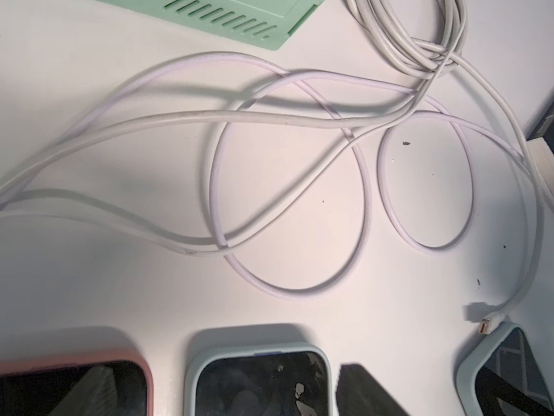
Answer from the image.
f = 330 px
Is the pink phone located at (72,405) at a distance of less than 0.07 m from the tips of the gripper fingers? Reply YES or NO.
YES
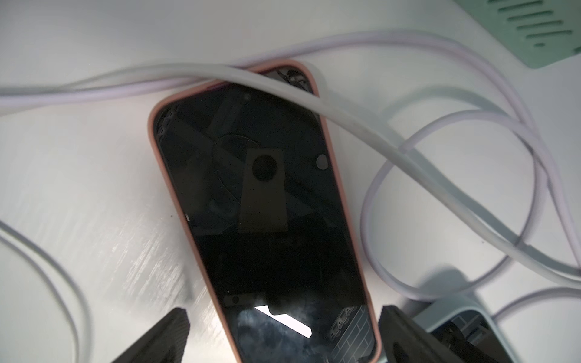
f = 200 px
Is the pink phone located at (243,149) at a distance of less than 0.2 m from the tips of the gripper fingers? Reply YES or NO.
YES
